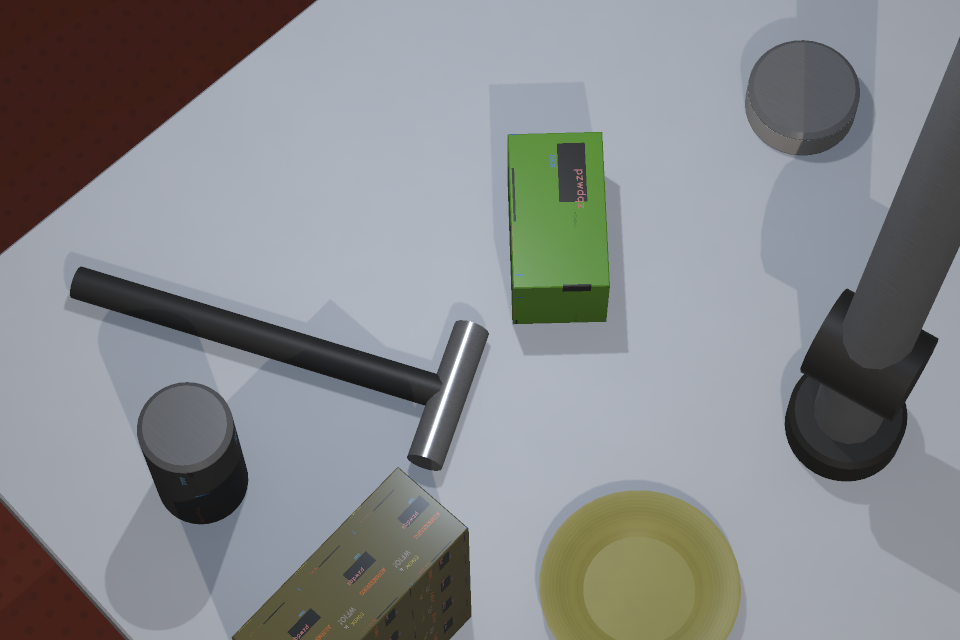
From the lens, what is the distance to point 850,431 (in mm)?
1804

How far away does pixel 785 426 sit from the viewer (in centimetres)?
186.2

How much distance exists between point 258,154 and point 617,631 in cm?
46.2

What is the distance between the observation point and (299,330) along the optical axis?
190.2 cm

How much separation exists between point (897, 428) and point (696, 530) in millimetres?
162

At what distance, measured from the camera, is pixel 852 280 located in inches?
75.37

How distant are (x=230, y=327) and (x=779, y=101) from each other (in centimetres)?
44.7

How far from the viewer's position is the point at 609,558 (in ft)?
6.000

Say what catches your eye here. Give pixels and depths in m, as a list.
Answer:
- plate (639, 572): 1.825 m

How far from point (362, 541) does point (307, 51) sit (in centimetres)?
51.1

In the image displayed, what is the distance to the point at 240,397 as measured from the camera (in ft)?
6.174

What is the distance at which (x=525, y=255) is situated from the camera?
6.064 feet

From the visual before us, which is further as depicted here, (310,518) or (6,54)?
(6,54)

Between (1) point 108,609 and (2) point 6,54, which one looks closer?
(1) point 108,609

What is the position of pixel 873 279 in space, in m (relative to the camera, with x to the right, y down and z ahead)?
(0.252, -0.026, 1.637)

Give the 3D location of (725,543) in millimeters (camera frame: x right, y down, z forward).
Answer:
(175, 159, 1822)

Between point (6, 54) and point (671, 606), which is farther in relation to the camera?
point (6, 54)

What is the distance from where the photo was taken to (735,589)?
1.809m
